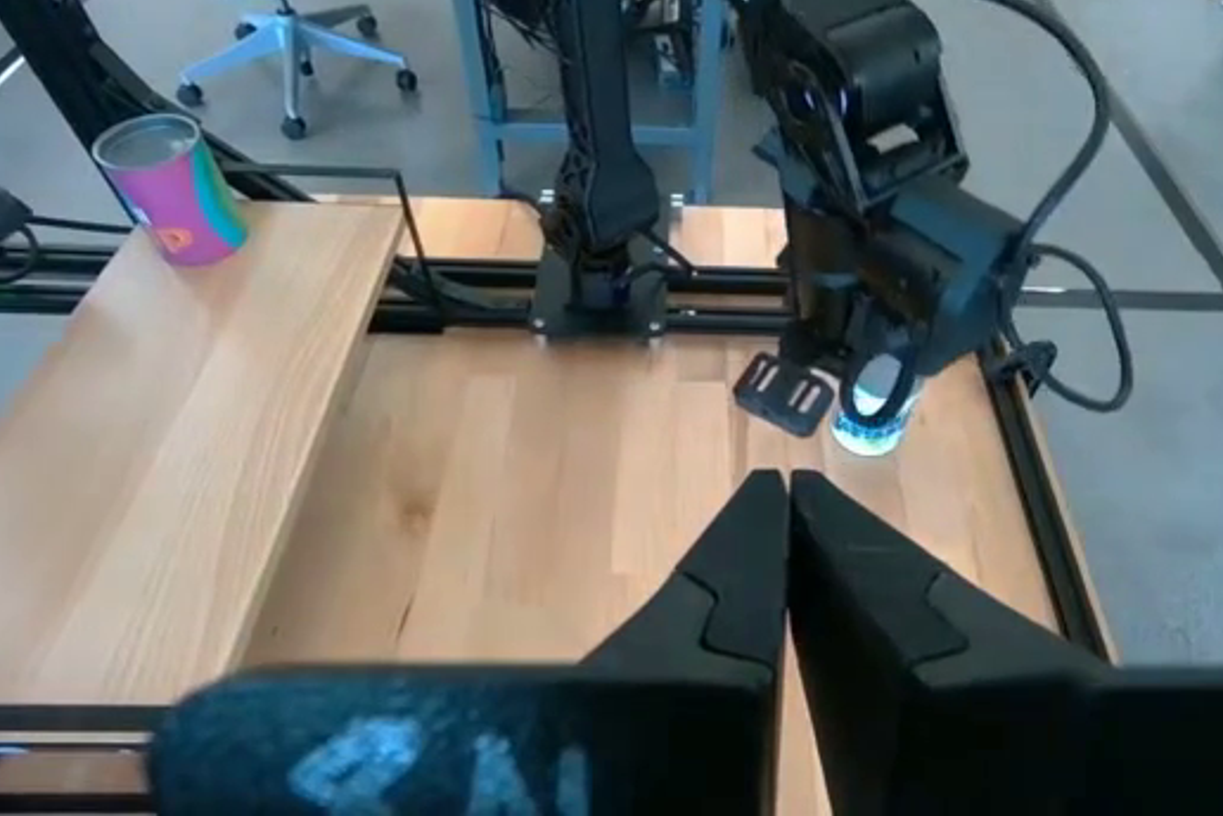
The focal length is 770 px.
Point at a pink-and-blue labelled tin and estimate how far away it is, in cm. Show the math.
Location: (150, 153)
Opposite edges: (135, 119), (206, 261)
Apparent size = √((206 − 135)² + (261 − 119)²) = 159 px
True size ≈ 10.5 cm
Depth = focal length × true size / apparent size = 770 × 10.5 / 159 = 50.8 cm
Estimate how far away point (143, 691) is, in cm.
37.1
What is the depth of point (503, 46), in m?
2.023
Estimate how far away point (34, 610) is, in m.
0.395
